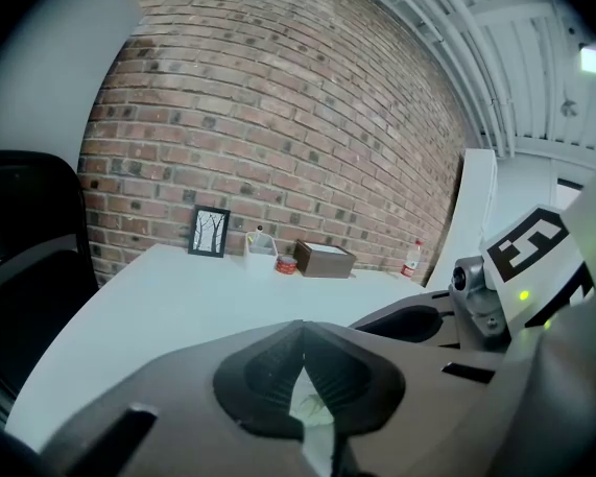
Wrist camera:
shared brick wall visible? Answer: Yes.
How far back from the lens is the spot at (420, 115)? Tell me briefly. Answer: Roughly 0.651 meters.
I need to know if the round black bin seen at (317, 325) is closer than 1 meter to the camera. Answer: The camera can't see the round black bin from here.
